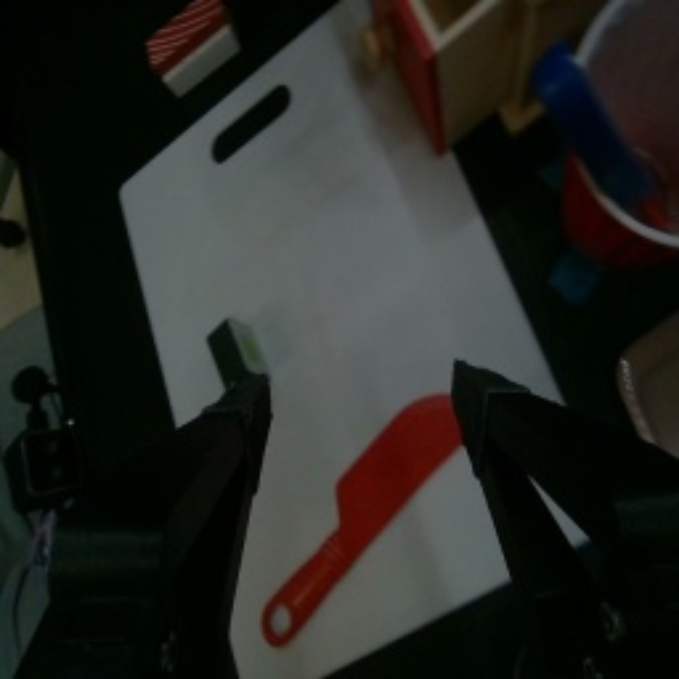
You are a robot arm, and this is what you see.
Compared with the red knife near column 370, row 521, is the spot at column 348, row 59 farther from the camera?

yep

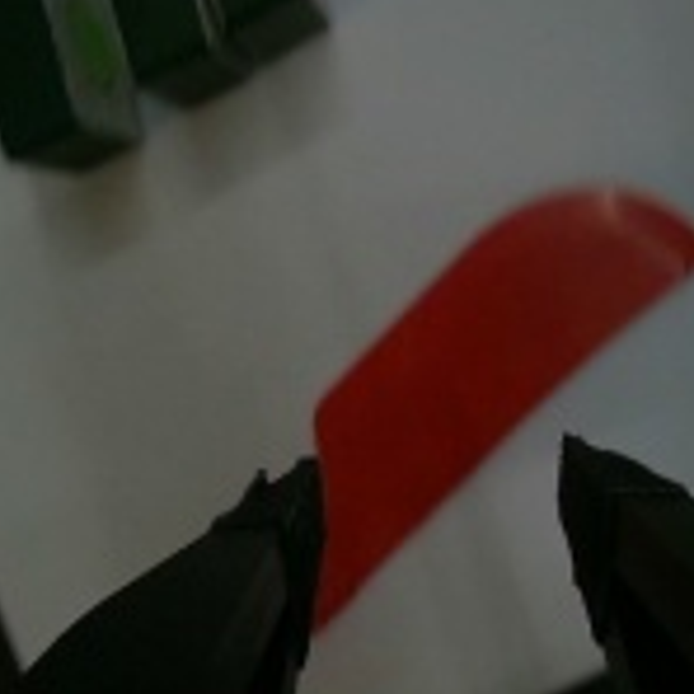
Compared with the spot at column 86, row 490, is the spot at column 569, row 114 farther from the camera?

nope

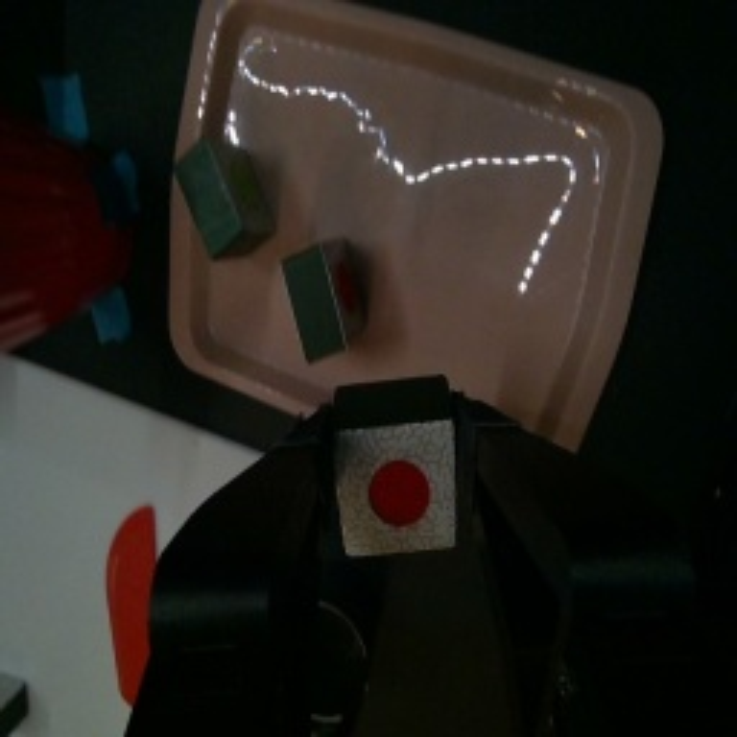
Compared with the spot at column 657, row 611, is the spot at column 712, row 223 farther from the camera?

yep

